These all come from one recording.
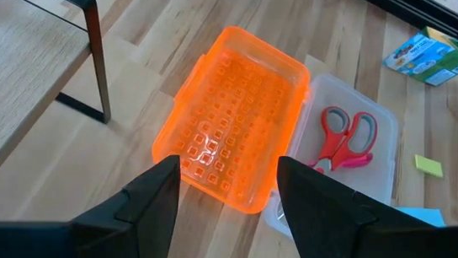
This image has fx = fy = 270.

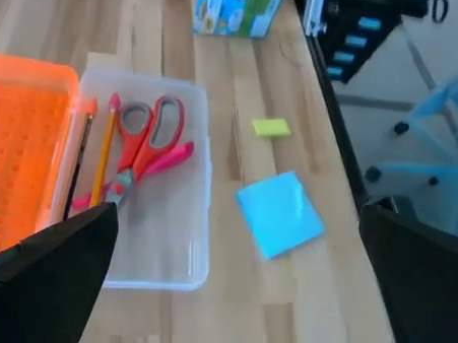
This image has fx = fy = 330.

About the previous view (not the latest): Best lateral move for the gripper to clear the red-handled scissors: left.
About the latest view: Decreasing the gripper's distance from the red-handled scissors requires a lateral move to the left.
